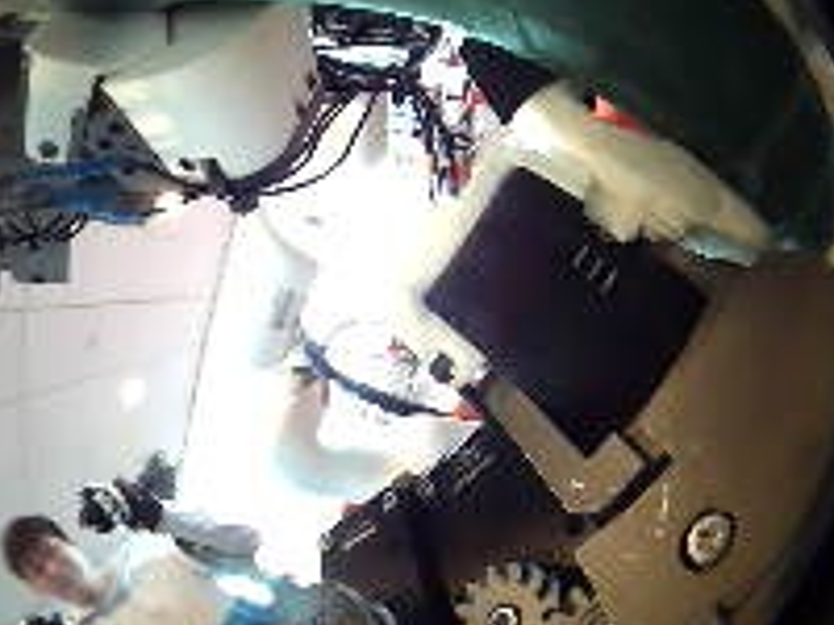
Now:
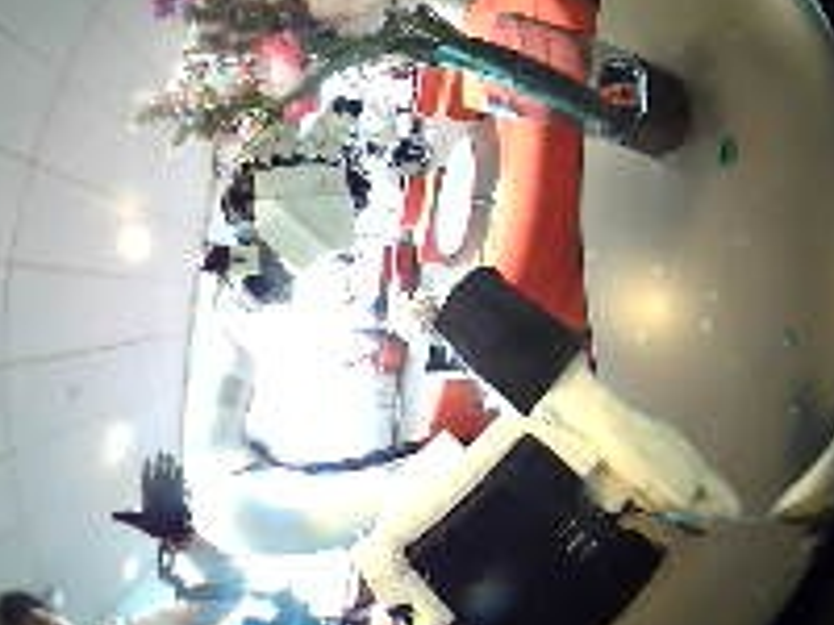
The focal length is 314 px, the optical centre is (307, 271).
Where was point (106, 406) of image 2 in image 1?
[121, 360]
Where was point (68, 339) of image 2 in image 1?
[91, 290]
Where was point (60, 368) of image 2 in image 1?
[79, 318]
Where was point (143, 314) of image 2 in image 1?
[169, 273]
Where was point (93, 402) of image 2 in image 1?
[109, 355]
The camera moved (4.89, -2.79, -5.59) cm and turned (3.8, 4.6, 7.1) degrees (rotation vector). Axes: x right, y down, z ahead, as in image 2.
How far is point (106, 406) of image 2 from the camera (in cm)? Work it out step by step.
In image 1: (121, 360)
Lens distortion: too large to triangulate
Estimated depth ≈ 205.2 cm
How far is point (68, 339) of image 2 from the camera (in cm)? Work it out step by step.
In image 1: (91, 290)
Lens distortion: too large to triangulate
Estimated depth ≈ 172.9 cm
